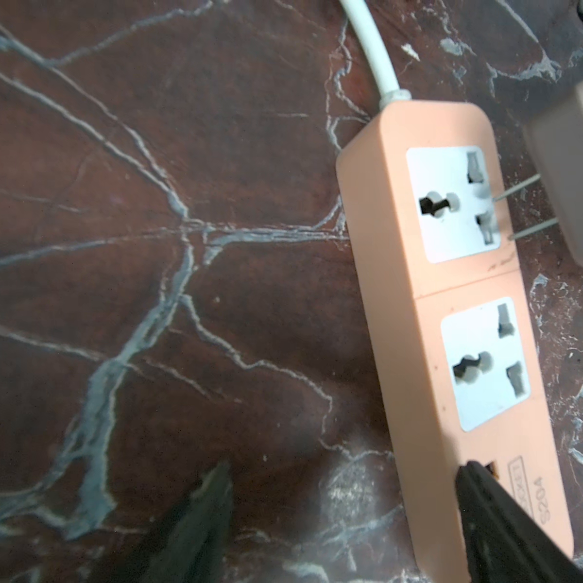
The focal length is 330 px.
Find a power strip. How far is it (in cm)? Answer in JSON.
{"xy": [441, 282], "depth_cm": 10.2}
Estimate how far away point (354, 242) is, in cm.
11.9
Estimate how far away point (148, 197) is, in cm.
9.6
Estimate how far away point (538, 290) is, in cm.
16.8
